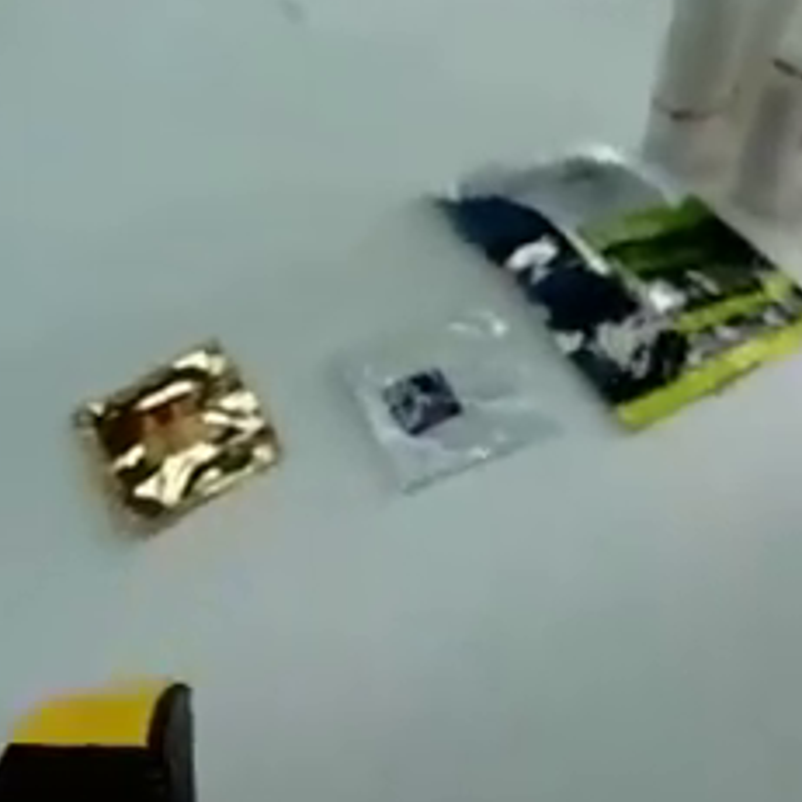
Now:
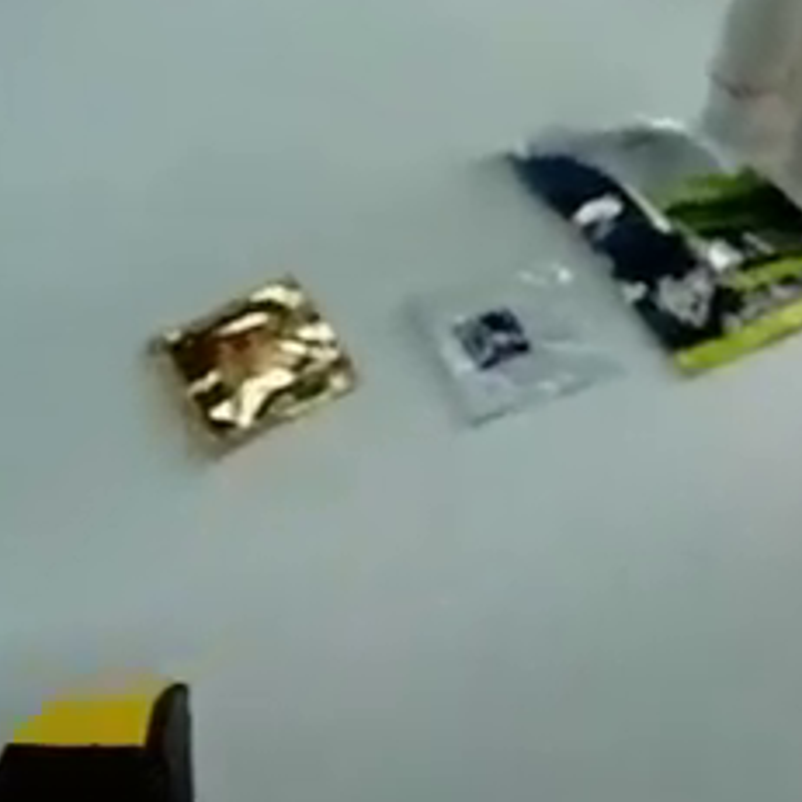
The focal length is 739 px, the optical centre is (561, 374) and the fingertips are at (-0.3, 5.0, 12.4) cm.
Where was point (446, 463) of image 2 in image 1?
[376, 533]
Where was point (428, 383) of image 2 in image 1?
[356, 450]
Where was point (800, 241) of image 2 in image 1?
[747, 275]
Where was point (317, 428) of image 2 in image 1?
[243, 503]
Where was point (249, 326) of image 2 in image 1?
[173, 396]
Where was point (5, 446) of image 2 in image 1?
out of view
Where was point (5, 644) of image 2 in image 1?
out of view
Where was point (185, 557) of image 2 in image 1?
[116, 642]
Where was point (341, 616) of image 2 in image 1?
[275, 701]
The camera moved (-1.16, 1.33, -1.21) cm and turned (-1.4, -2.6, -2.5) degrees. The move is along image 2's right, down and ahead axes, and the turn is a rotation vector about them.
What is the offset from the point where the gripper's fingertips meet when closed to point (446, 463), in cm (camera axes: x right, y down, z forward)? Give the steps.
In image 1: (376, 533)
Lens distortion: too large to triangulate
Depth by eye: about 23.2 cm
Right of the camera = (x - centre x) * depth / focal length = (446 - 561) * 23.2 / 739 = -3.6 cm
Down from the camera = (y - centre y) * depth / focal length = (463 - 374) * 23.2 / 739 = 2.8 cm
Offset = (right, down, depth) - fingertips = (-3.6, 2.8, 23.2) - (-0.3, 5.0, 12.4) = (-3.3, -2.2, 10.8) cm
Between the fingers? no
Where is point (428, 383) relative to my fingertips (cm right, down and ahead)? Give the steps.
In image 1: (356, 450)
Lens distortion: small
Corrected for the turn = (356, 450) rotated by (1.4, 2.6, 2.5) degrees = (389, 423)
Parallax in y = 423 - 383 = 40 px
Pixels from centre = 423 - 374 = 49 px
Depth = (focal length * move down - pixels from centre * move ahead) / parallax = (739 * 1.33 - 49 * (-1.21)) / 40 = (982.87 - (-59.29)) / 40 = 1042.16 / 40 = 26.1 cm
Right of the camera = (x - centre x) * depth / focal length = (428 - 561) * 26.1 / 739 = -4.7 cm
Down from the camera = (y - centre y) * depth / focal length = (383 - 374) * 26.1 / 739 = 0.3 cm
Offset = (right, down, depth) - fingertips = (-4.7, 0.3, 26.1) - (-0.3, 5.0, 12.4) = (-4.4, -4.7, 13.7) cm
Between the fingers? no
